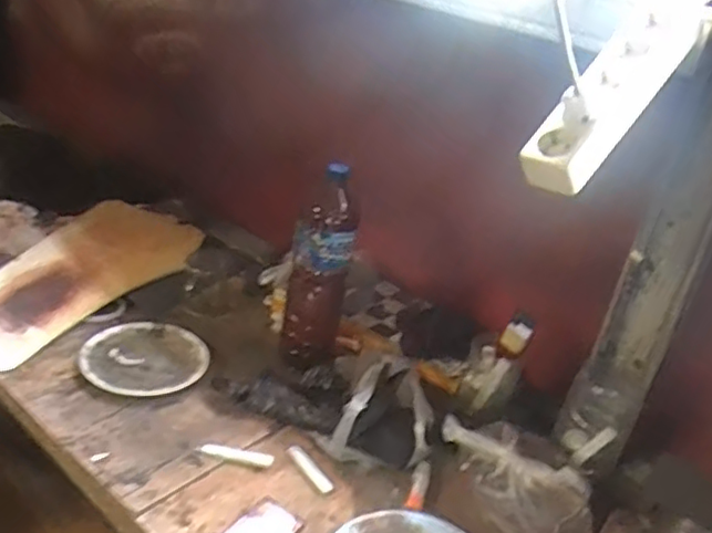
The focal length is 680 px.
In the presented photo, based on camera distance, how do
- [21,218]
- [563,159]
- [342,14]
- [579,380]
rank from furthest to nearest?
[342,14] → [21,218] → [579,380] → [563,159]

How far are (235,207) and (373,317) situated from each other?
24.94 inches

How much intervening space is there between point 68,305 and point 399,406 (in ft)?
1.697

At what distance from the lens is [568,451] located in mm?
909

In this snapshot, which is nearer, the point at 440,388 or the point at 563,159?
the point at 563,159

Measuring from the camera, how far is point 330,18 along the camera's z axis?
128.2 centimetres

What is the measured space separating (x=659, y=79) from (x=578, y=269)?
39.4cm

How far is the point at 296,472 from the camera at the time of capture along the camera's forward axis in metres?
0.816

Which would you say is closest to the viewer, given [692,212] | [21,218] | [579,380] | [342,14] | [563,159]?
[563,159]

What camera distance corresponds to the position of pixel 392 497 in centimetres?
82.4

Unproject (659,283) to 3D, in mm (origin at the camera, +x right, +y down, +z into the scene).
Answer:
(373, 21, 854)

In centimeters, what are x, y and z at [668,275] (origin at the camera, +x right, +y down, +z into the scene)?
(38.0, 1.2, 84.5)

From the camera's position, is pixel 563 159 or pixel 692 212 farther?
pixel 692 212

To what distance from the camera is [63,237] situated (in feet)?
3.614

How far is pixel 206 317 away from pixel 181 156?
57.0 centimetres

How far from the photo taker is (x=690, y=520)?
2.527 feet

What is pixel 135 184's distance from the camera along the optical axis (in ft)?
4.824

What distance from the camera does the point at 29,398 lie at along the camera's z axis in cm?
84.6

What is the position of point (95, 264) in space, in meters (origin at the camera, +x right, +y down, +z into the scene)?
(-0.423, -0.003, 1.079)

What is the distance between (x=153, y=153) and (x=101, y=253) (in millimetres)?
449

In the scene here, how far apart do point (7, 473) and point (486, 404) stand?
129.4 centimetres

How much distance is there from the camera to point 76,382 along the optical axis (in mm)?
893

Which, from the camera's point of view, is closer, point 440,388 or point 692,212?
point 692,212
